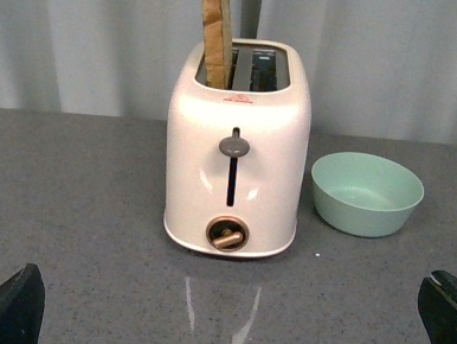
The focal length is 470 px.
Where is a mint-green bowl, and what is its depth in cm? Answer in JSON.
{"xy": [366, 195], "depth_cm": 56.7}
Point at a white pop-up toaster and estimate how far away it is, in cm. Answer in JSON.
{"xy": [237, 139], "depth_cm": 36.6}
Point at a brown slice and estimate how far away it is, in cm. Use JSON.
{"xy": [216, 5], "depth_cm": 41.2}
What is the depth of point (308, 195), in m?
0.572
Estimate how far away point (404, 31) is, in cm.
62.9
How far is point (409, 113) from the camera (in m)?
0.699
